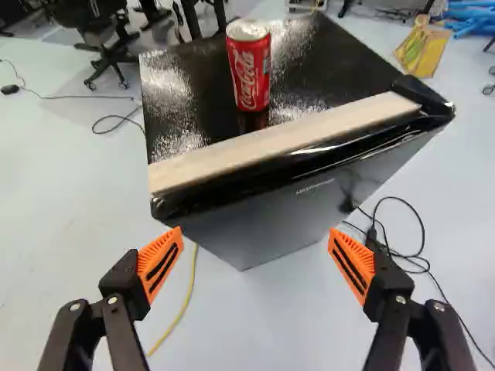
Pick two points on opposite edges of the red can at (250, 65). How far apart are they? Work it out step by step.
Actual size ≈ 5.7 cm
Edge pixels: (229, 65), (270, 65)
Size in pixels = 270 - 229 = 41 px
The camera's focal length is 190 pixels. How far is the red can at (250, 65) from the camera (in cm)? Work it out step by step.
Depth = focal length * actual size / size in pixels = 190 * 5.7 / 41 = 26.4 cm
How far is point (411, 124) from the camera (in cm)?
29.7
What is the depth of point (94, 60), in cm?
183.9
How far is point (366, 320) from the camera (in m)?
0.816
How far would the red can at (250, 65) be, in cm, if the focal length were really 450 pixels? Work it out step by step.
Depth = focal length * actual size / size in pixels = 450 * 5.7 / 41 = 62.6 cm
